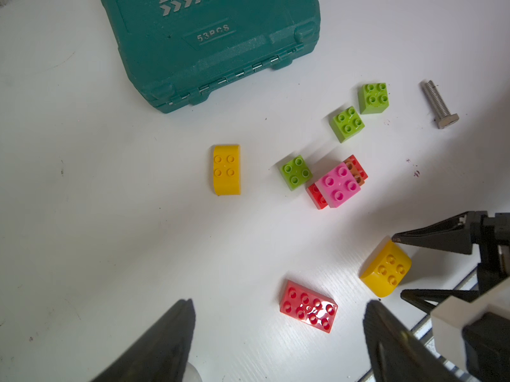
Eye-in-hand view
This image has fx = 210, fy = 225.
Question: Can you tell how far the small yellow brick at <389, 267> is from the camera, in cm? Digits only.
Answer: 26.0

